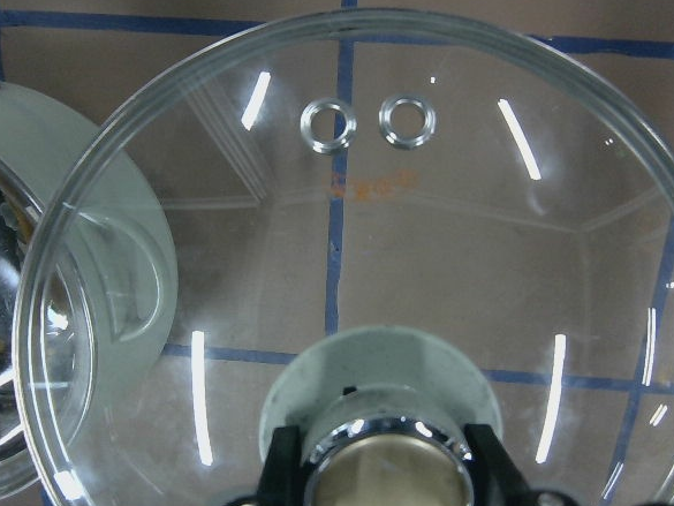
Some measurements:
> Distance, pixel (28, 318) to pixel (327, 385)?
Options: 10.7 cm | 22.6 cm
10.7 cm
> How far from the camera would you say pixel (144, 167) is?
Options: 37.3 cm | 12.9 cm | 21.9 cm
37.3 cm
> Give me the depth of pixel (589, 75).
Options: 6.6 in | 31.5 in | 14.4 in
6.6 in
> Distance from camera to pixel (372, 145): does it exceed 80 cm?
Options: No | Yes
No
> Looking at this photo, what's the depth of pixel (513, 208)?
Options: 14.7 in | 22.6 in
14.7 in
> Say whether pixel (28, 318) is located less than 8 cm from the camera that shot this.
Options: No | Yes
No
